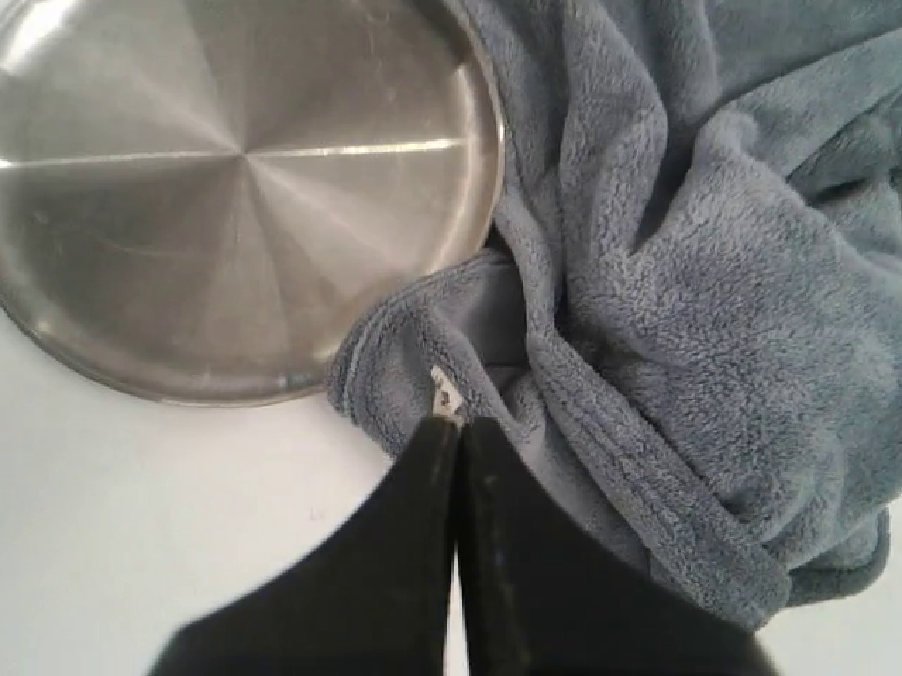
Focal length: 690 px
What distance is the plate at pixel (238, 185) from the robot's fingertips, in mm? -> 267 millimeters.
